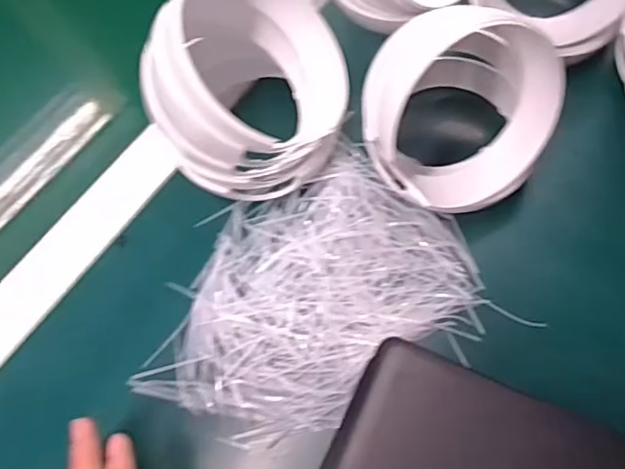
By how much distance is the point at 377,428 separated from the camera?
24.8 centimetres

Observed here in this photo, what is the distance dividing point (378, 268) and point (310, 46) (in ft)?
0.511

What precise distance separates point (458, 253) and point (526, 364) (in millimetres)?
80

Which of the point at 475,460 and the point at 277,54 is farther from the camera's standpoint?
the point at 277,54

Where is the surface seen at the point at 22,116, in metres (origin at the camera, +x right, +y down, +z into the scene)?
(-0.398, -0.171, 0.831)

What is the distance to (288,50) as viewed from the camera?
0.380 m

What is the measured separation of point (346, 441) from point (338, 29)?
328 millimetres

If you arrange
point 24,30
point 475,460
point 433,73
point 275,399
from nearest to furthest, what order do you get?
point 475,460 → point 275,399 → point 433,73 → point 24,30

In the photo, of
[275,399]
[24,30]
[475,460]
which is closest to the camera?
[475,460]

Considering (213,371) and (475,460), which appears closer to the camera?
(475,460)

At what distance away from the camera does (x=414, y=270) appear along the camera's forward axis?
1.195 ft

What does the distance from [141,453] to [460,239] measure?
0.238 metres

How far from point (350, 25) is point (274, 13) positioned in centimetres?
10.5

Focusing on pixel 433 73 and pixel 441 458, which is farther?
pixel 433 73

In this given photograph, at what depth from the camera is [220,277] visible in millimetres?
382

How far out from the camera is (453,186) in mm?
351

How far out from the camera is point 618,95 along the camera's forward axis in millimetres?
389

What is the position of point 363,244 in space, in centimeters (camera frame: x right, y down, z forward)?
(3.6, 0.5, 37.4)

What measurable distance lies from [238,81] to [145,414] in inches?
9.34

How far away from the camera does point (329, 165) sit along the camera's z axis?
39.7 cm

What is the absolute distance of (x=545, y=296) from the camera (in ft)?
1.186

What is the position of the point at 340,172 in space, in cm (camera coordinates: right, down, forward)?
(2.2, -4.5, 39.4)

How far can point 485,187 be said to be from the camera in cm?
34.4
